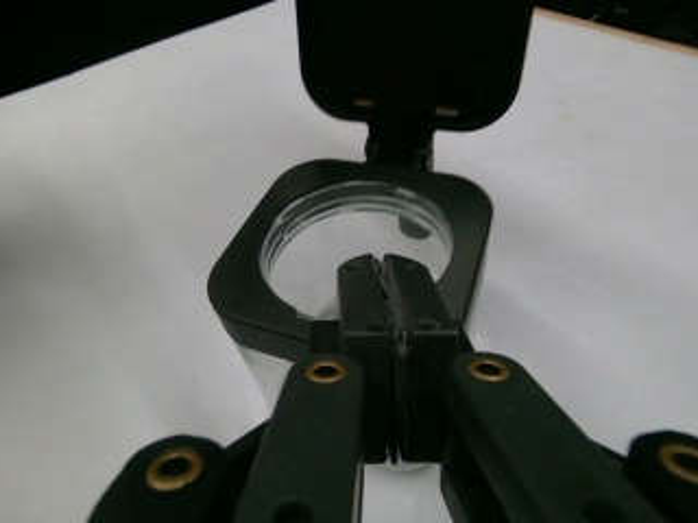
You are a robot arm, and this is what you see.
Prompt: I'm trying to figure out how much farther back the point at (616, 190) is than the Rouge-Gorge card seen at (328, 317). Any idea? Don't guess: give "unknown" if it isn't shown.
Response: unknown

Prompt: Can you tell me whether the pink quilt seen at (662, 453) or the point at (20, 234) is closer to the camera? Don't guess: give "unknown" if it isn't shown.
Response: unknown

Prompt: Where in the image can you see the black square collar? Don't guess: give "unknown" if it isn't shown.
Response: (243, 277)

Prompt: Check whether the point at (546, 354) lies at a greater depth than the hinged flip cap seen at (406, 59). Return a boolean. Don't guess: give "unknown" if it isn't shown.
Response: true

